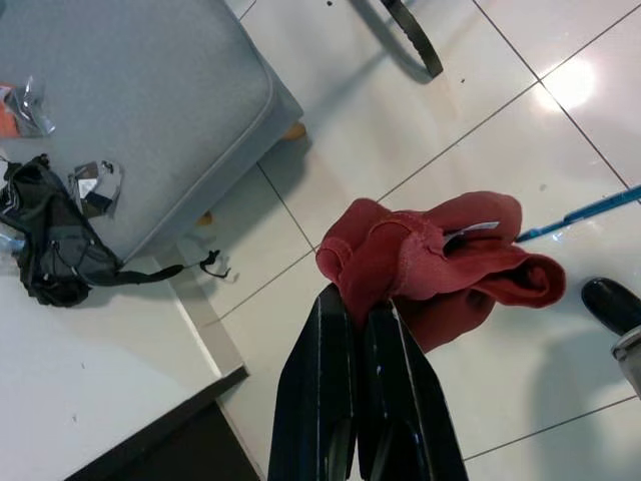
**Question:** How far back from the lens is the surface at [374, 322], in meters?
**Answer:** About 0.080 m from the camera.

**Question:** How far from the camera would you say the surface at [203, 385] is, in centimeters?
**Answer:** Estimated at 97.6 cm.

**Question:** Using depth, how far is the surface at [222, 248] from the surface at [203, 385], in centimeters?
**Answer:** Around 35.3 cm.

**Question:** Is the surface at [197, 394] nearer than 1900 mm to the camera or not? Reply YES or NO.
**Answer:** YES

